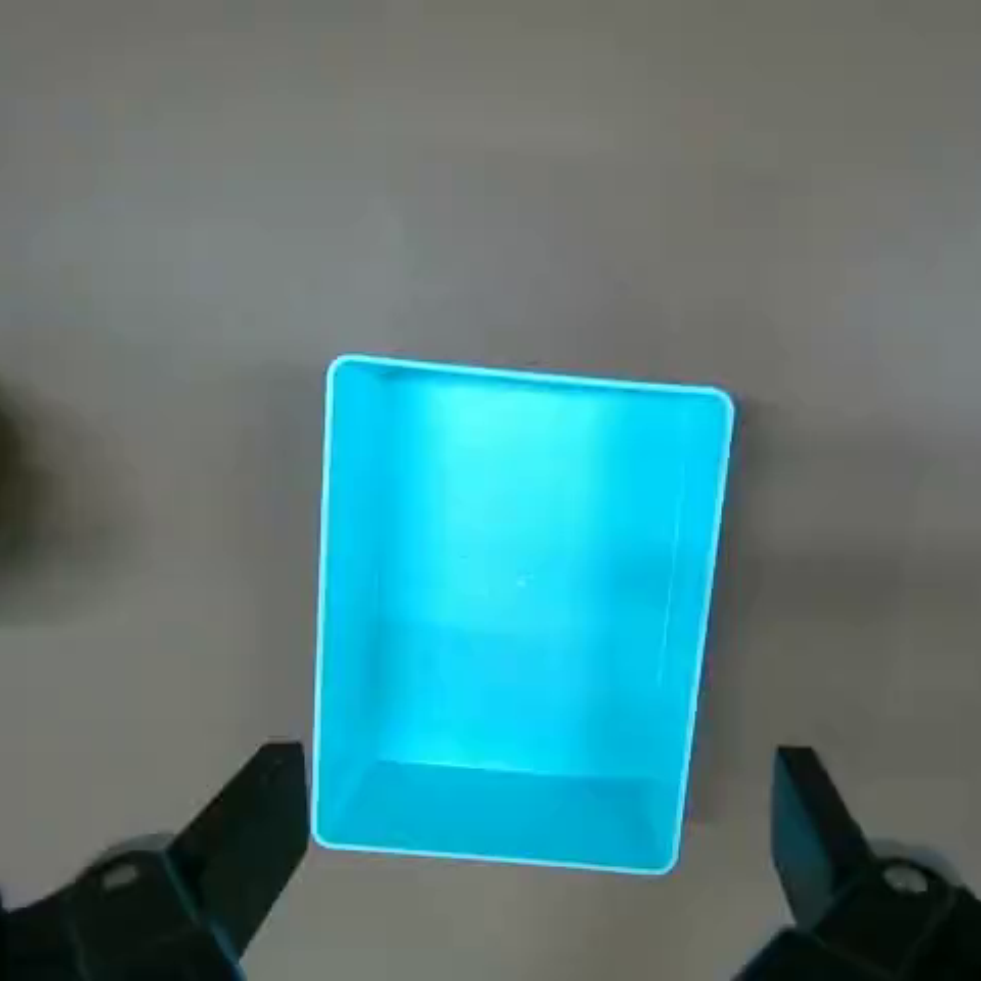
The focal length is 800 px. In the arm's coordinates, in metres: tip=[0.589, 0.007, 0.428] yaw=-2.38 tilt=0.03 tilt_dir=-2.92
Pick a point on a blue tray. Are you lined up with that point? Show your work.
Blue tray: at (522, 532)
Going straight down, the gripper lands at: (569, 487)
Offset right in the image ≈ -0.035 m
Offset up in the image ≈ -0.033 m
Image right, in the arm's axes = (cos(yaw), sin(yaw)) = (cos(-2.38), sin(-2.38)) = (-0.724, -0.690)
Image up, in the arm's axes = (-sin(yaw), cos(yaw)) = (0.690, -0.724)
Move = offset right × image right + offset up × image up = -0.035 × (-0.724, -0.690) + (-0.033) × (0.690, -0.724) = (0.003, 0.048) m
New position = tip + move = (0.589, 0.007) + (0.003, 0.048) = (0.592, 0.055) m
Length of the move = √(0.003² + 0.048²) = 0.048 m
Lined up (within 0.02 m)? 0.048 ≥ 0.02, so no
